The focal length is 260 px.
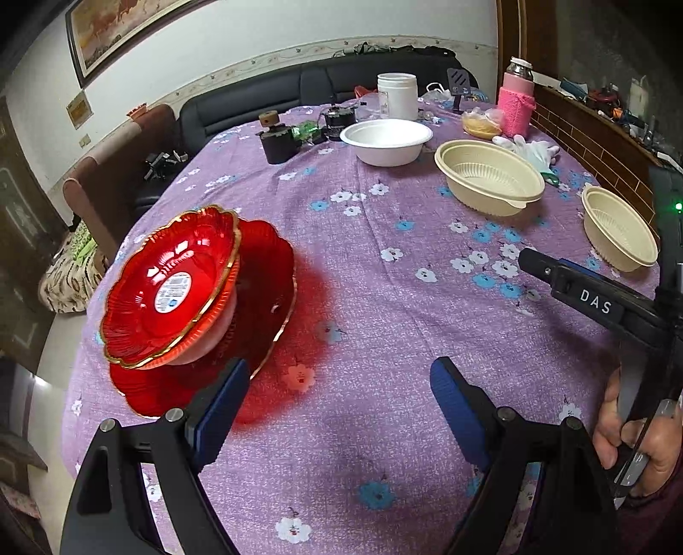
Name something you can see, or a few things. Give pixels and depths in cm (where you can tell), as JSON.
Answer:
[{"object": "pink-sleeved bottle", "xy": [519, 103], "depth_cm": 33.0}, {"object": "dark jar", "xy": [277, 141], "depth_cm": 38.1}, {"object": "white bowl", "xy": [386, 141]}, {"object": "purple flowered cloth", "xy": [383, 299], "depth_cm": 22.1}, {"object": "white jar", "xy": [397, 96], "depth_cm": 41.8}, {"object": "red plate", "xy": [264, 299]}]

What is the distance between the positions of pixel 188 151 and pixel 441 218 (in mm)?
1676

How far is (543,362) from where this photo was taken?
0.526ft

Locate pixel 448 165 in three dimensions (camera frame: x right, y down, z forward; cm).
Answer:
(14.4, -16.3, 30.0)

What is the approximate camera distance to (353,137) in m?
0.351

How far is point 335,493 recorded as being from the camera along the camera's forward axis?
0.132 meters

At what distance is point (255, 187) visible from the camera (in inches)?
14.41

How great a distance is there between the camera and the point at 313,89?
1138mm

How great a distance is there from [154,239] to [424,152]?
1.304 ft

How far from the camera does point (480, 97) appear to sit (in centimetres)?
87.6

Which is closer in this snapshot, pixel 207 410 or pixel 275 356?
pixel 207 410

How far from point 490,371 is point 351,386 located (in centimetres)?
10.6

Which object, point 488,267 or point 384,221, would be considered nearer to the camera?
point 488,267

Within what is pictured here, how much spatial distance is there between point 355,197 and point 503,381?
0.261 m

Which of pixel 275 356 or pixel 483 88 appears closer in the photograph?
pixel 275 356

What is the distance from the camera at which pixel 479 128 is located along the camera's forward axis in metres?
0.391

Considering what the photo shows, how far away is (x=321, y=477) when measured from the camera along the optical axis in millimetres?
140

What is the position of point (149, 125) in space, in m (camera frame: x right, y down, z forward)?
(-1.185, -1.002, 1.060)
